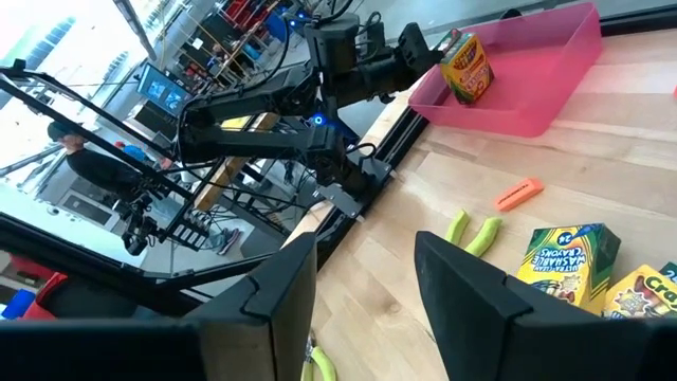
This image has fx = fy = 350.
[request] Which way should the gripper drift, left or right, to steer clear of the orange eraser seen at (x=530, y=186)? Format: JSON
[reply] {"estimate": "left"}
[request] Holding the gripper still, which way must the orange eraser be shifted, left or right as the camera sees it, to end up at the gripper? Format: JSON
[reply] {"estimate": "left"}
